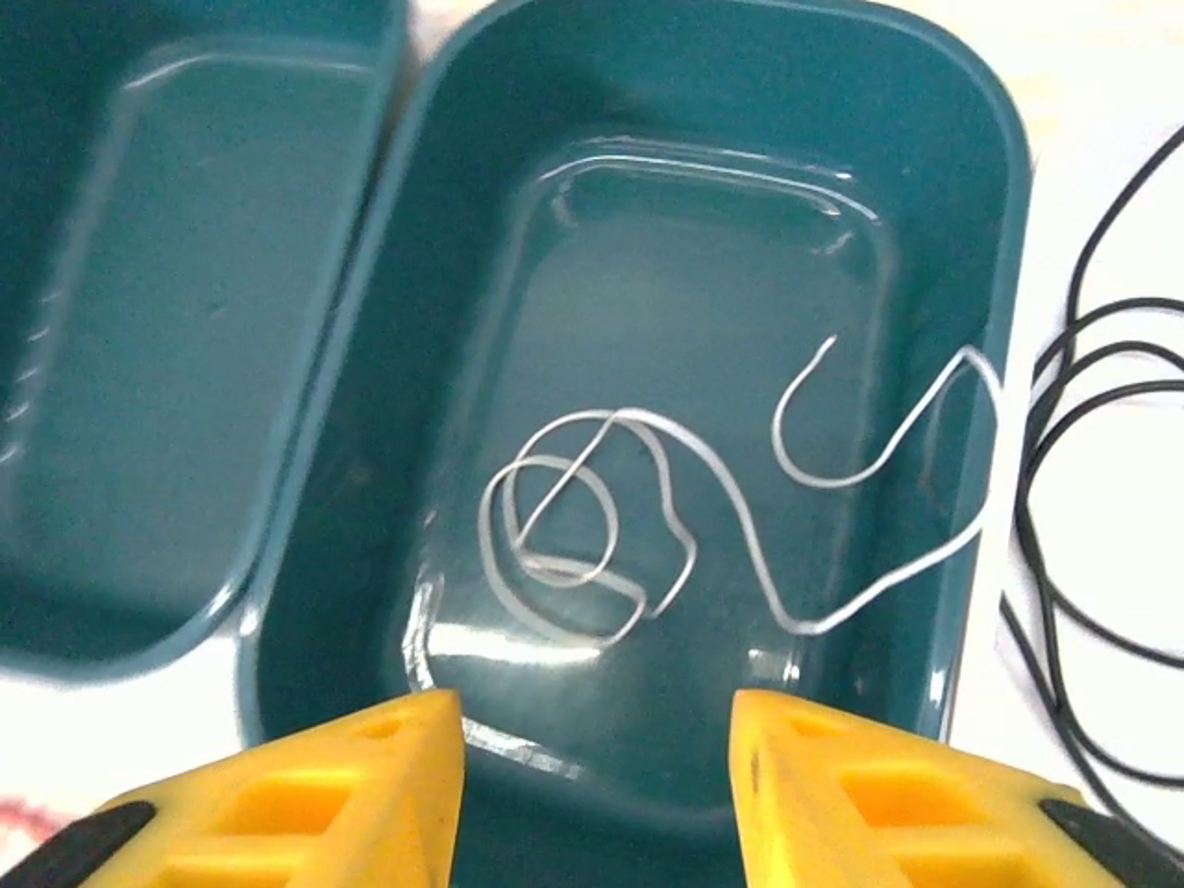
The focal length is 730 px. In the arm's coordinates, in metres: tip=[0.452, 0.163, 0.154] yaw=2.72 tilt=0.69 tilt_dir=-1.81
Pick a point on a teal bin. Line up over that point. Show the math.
Teal bin: pixel (639, 202)
Going straight down, the gripper lands at: (660, 665)
Error right in the image ≈ -0.002 m
Error up in the image ≈ 0.156 m
Image right, in the arm's axes = (cos(yaw), sin(yaw)) = (cos(2.72), sin(2.72)) = (-0.912, 0.409)
Image up, in the arm's axes = (-sin(yaw), cos(yaw)) = (-0.409, -0.912)
Move = error right × image right + error up × image up = -0.002 × (-0.912, 0.409) + 0.156 × (-0.409, -0.912) = (-0.062, -0.143) m
Goal = tip + move = (0.452, 0.163) + (-0.062, -0.143) = (0.390, 0.020) m
Length of the move = √((-0.062)² + (-0.143)²) = 0.156 m
Lined up already (within 0.02 m)? 0.156 ≥ 0.02, so no
